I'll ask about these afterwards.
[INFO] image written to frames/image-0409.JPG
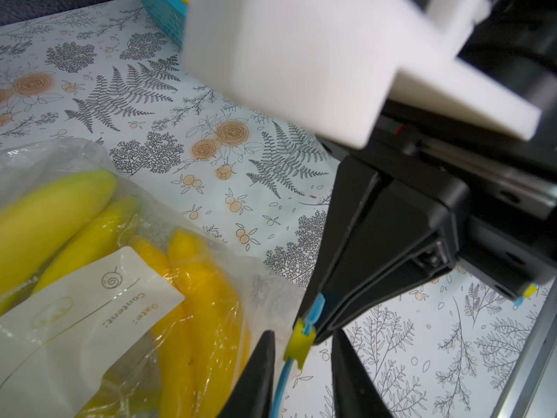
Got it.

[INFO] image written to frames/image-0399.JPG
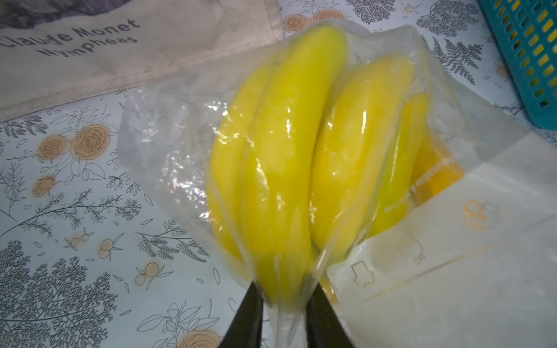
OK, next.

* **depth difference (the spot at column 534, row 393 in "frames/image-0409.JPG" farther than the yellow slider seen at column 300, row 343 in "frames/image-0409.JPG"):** 10.3 cm
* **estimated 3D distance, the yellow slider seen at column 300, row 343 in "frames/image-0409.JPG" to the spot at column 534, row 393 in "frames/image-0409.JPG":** 27.2 cm
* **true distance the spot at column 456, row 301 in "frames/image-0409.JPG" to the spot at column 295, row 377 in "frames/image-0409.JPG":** 17.8 cm
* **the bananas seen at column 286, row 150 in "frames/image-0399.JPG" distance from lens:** 7.6 cm
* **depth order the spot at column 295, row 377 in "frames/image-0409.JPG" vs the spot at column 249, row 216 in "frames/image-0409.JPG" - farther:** The spot at column 249, row 216 in "frames/image-0409.JPG"
